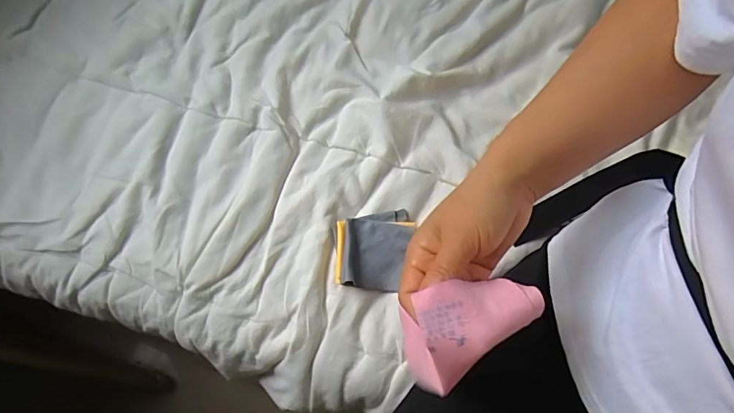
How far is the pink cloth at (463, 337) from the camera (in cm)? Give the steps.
Endpoints: (417, 384), (534, 286)
Physical span ~ 9.7 cm
Apparent span = sqrt((534 - 417)**2 + (384 - 286)**2) = 153 px
Focal length ~ 440 px
Depth = focal length * physical span / apparent span = 440 * 9.7 / 153 = 27.9 cm
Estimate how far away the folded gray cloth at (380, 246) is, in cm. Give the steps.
Endpoints: (385, 211), (384, 292)
Physical span ~ 9.1 cm
Apparent span = sqrt((385 - 384)**2 + (292 - 211)**2) = 81 px
Depth = focal length * physical span / apparent span = 440 * 9.1 / 81 = 49.4 cm
